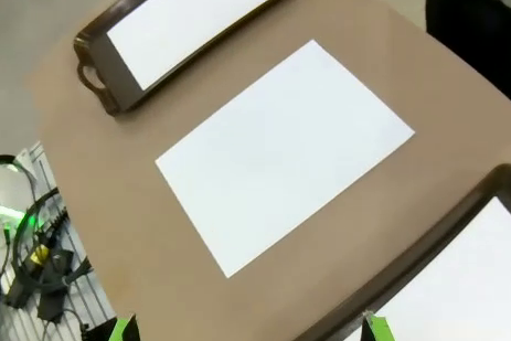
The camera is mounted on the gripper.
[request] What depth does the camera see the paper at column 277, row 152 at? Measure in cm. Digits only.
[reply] 51.5
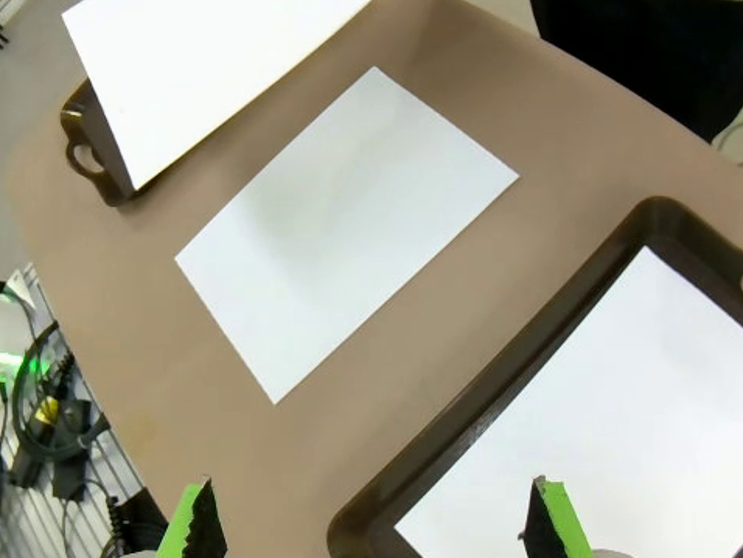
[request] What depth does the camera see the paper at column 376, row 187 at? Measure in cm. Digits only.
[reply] 51.2
